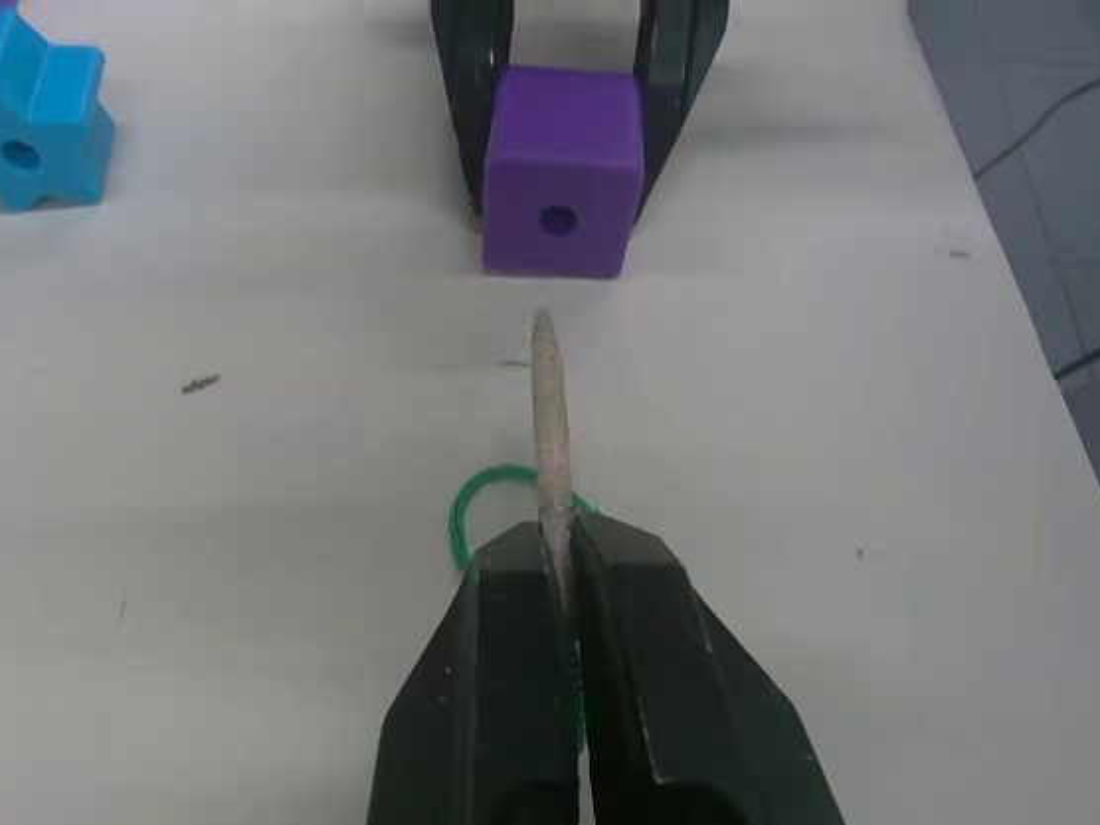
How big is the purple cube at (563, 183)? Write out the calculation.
Actual span ≈ 3.9 cm
Edge pixels: (557, 274), (571, 71)
Span in pixels = √((571 - 557)² + (274 - 71)²) = 203 px
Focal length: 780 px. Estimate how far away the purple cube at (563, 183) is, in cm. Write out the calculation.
Distance = focal length × actual span / span in pixels = 780 × 3.9 / 203 = 15.0 cm
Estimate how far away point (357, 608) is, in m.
0.13
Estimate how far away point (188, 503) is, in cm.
13.8
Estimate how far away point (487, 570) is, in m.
0.08
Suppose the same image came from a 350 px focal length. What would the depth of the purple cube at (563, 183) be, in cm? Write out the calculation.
Distance = focal length × actual span / span in pixels = 350 × 3.9 / 203 = 6.7 cm
